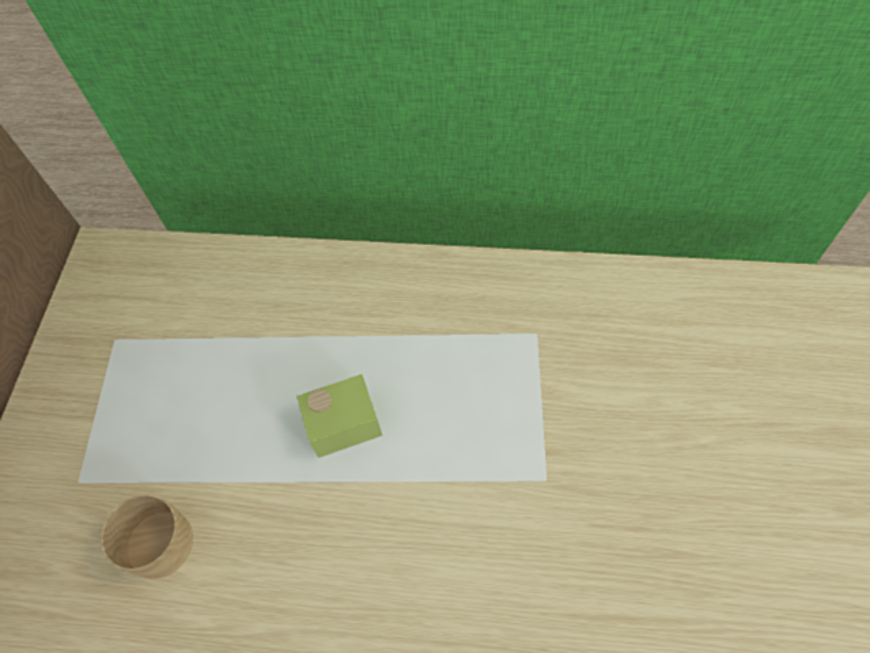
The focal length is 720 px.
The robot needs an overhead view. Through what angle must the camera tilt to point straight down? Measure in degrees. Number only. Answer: 29
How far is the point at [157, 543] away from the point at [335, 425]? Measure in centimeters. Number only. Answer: 28
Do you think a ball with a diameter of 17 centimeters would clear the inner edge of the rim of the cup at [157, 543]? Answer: nope
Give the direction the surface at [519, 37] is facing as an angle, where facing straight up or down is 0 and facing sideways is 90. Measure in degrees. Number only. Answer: 90
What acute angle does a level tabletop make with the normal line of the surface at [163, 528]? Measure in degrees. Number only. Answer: 90
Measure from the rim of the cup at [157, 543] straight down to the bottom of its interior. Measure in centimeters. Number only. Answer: 6
